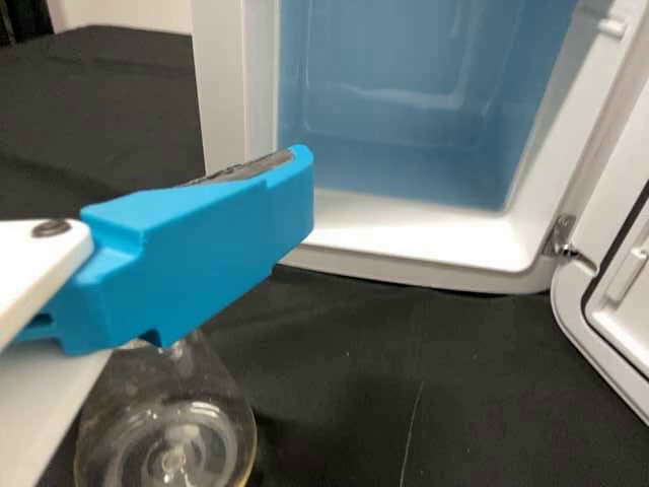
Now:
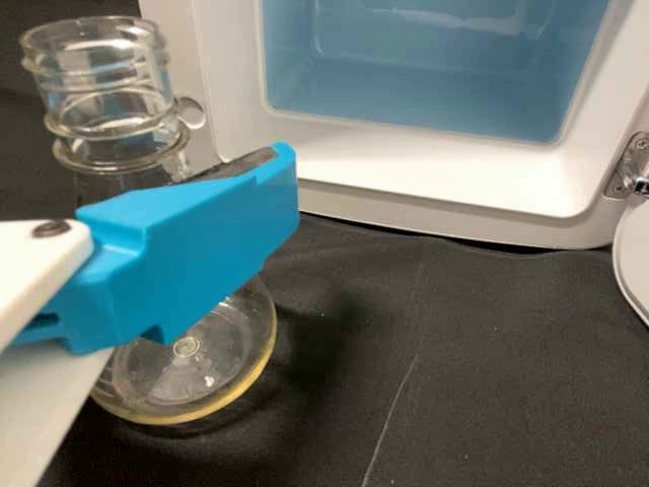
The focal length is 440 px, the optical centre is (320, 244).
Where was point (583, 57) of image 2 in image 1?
[519, 149]
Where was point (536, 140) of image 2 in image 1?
[487, 207]
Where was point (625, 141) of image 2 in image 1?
[555, 216]
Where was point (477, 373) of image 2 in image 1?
[466, 391]
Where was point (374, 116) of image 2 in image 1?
[362, 187]
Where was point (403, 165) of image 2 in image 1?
[392, 230]
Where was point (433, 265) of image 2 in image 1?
[423, 309]
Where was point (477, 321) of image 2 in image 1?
[461, 352]
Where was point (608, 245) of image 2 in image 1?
[547, 291]
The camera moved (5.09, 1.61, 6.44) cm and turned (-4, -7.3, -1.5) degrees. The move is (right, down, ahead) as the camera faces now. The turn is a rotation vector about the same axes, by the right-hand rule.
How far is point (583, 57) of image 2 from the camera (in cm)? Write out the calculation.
Match in image 1: (519, 149)
Lens distortion: small
With the camera's turn undone = (519, 149) rotated by (4, 7.3, 1.5) degrees = (599, 115)
Disparity in y = 115 − 57 = 58 px
Pixels from centre = 115 − 244 = -129 px
Depth = (focal length × move down − pixels from centre × move ahead) / disparity = (440 × 1.61 − (-129) × 6.44) / 58 = (708.4 − (-830.76)) / 58 = 1539.16 / 58 = 26.5 cm
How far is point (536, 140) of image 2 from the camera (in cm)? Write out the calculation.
Match in image 1: (487, 207)
Lens distortion: small
With the camera's turn undone = (487, 207) rotated by (4, 7.3, 1.5) degrees = (558, 178)
Disparity in y = 178 − 140 = 38 px
Pixels from centre = 178 − 244 = -66 px
Depth = (focal length × move down − pixels from centre × move ahead) / disparity = (440 × 1.61 − (-66) × 6.44) / 38 = (708.4 − (-425.04)) / 38 = 1133.44 / 38 = 29.8 cm
